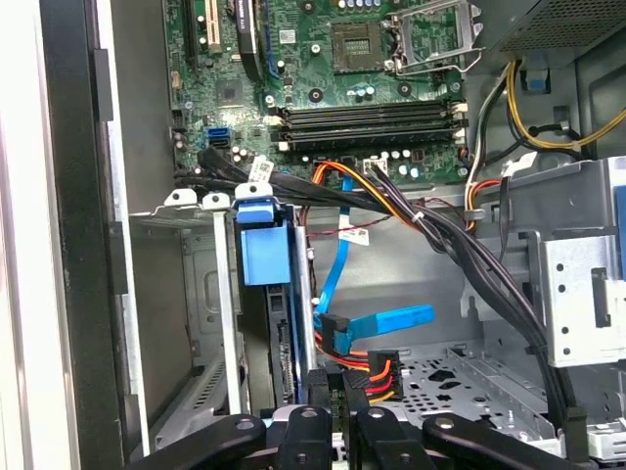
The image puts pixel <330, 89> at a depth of 12.7 inches.
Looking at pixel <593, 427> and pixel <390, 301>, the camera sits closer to pixel <593, 427>.
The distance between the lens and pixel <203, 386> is 10.3 inches.
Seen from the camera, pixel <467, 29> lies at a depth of 11.9 inches.
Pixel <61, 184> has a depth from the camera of 6.4 inches.
